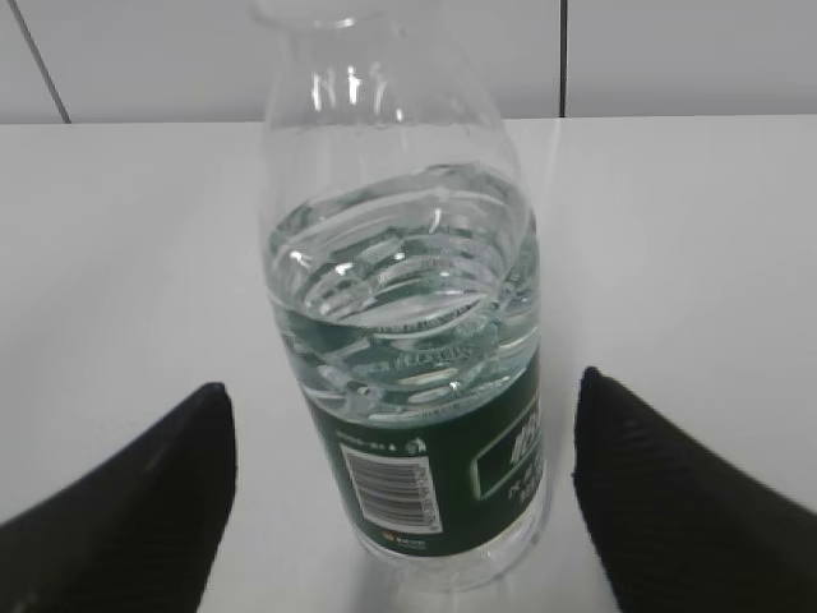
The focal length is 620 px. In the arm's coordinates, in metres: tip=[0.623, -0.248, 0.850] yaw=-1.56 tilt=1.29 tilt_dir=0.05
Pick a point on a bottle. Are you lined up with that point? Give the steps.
Bottle: at (438, 350)
Going straight down, the gripper lands at: (426, 531)
Gap right in the picture ≈ 0.007 m
Gap up in the picture ≈ 0.010 m
Picture right, in the arm's axes = (cos(yaw), sin(yaw)) = (cos(-1.56), sin(-1.56)) = (0.011, -1.000)
Picture up, in the arm's axes = (-sin(yaw), cos(yaw)) = (1.000, 0.011)
Move = gap right * picture right + gap up * picture up = 0.007 * (0.011, -1.000) + 0.010 * (1.000, 0.011) = (0.010, -0.007) m
Target = tip + move = (0.623, -0.248) + (0.010, -0.007) = (0.633, -0.255) m
Length of the move = sqrt(0.010^2 + (-0.007)^2) = 0.012 m
Lined up (within 0.02 m)? 0.012 < 0.02, so yes
